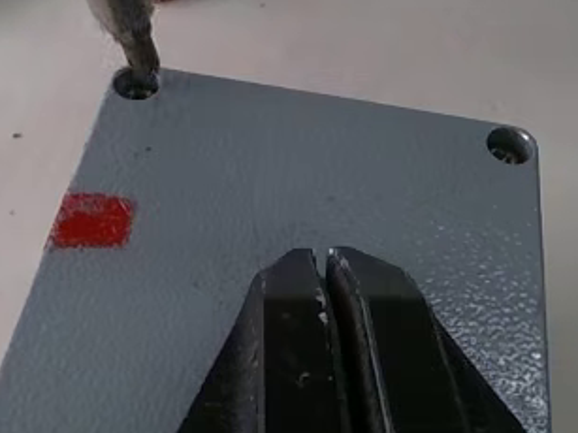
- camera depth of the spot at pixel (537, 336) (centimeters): 10.2
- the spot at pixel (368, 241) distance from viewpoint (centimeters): 10.7
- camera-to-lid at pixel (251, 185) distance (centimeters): 11.1
